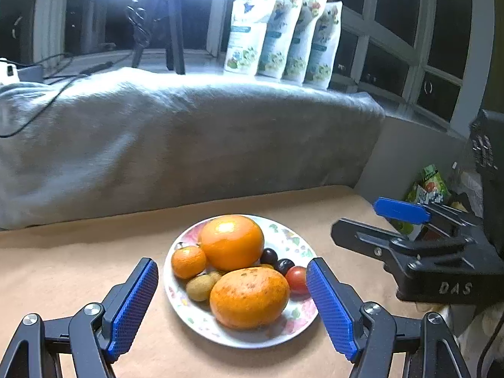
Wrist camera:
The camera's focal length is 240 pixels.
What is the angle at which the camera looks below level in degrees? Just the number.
36

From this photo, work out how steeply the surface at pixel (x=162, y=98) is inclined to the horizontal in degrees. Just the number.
56

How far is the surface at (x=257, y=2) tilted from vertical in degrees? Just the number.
2

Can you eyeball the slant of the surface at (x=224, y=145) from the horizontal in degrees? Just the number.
87

